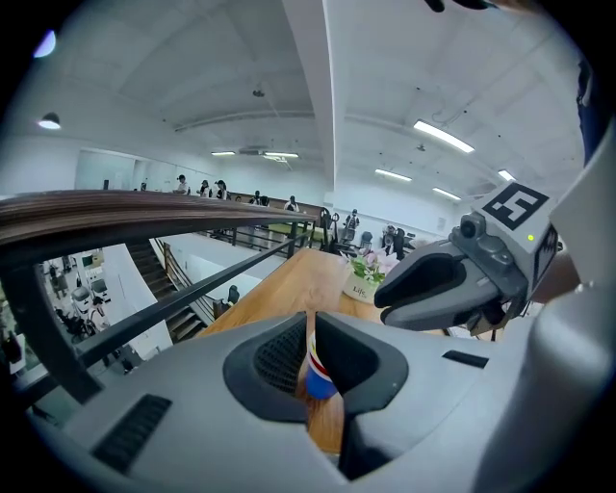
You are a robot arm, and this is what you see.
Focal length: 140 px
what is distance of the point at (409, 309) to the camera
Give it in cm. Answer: approx. 9.3 centimeters
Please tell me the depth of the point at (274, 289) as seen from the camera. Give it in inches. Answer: approx. 16.6 inches
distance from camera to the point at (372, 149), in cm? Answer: approx. 379.7 centimeters
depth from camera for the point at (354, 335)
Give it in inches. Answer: approx. 2.7 inches
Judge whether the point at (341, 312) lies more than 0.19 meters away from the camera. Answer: yes
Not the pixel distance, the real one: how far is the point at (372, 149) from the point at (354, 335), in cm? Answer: approx. 512.3 centimeters
